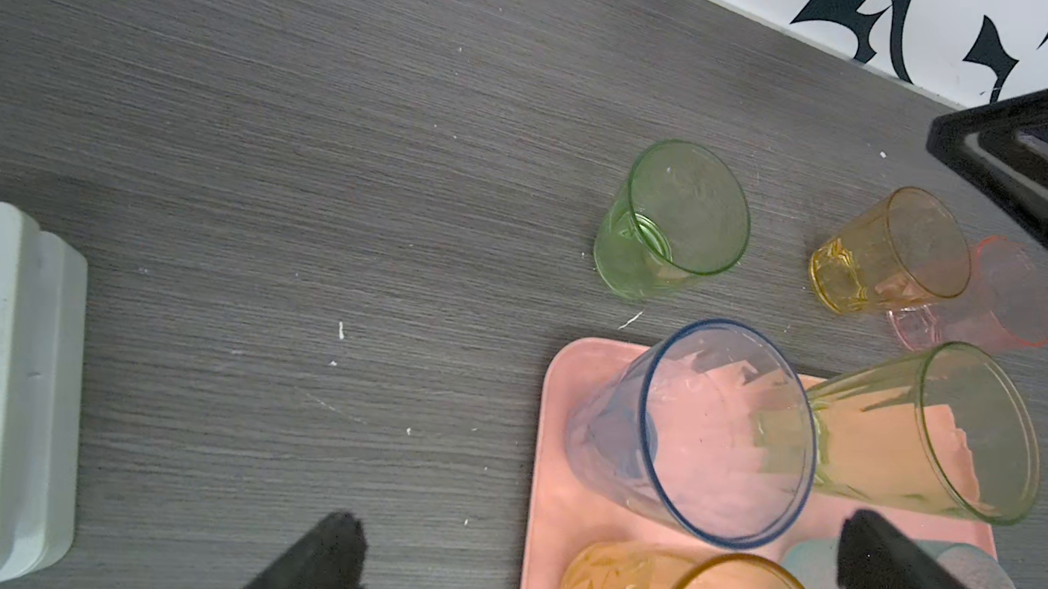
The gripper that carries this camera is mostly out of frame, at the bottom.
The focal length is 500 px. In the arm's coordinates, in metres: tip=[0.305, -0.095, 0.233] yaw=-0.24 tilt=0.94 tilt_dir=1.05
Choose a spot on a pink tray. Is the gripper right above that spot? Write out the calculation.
Pink tray: pixel (576, 517)
Spot straight below the gripper: (455, 513)
Gap right in the image: about 0.072 m
Gap up in the image: about -0.004 m
Image right, in the arm's axes = (cos(yaw), sin(yaw)) = (cos(-0.24), sin(-0.24)) = (0.971, -0.238)
Image up, in the arm's axes = (-sin(yaw), cos(yaw)) = (0.238, 0.971)
Move = gap right * image right + gap up * image up = 0.072 * (0.971, -0.238) + (-0.004) * (0.238, 0.971) = (0.069, -0.021) m
New position = tip + move = (0.305, -0.095) + (0.069, -0.021) = (0.374, -0.116) m
Length of the move = sqrt(0.069^2 + (-0.021)^2) = 0.072 m
Lined up (within 0.02 m)? 0.072 >= 0.02, so no
